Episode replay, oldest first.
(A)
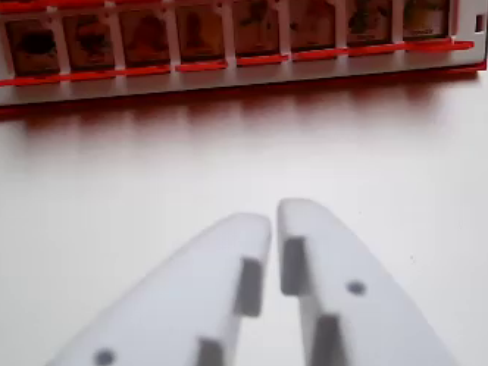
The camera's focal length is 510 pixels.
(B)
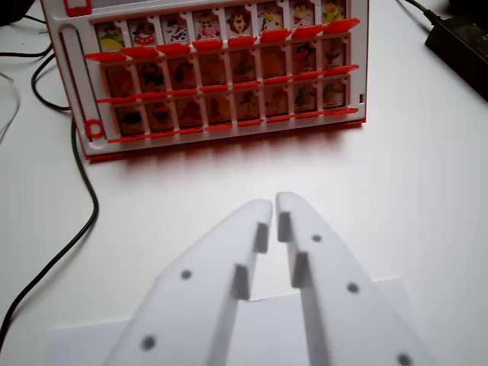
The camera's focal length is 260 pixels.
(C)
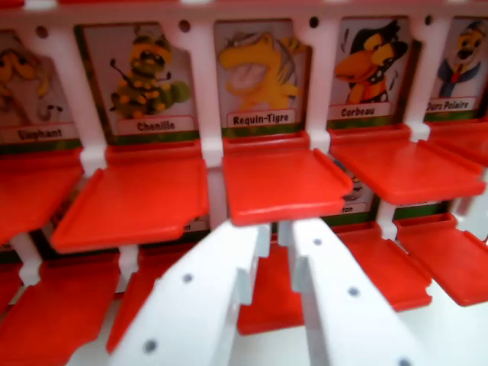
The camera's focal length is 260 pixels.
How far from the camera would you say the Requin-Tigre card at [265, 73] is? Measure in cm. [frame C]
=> 7.4
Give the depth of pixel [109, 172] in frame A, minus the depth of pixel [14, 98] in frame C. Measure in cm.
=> 20.1
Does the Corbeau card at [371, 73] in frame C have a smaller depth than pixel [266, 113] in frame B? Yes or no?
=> yes
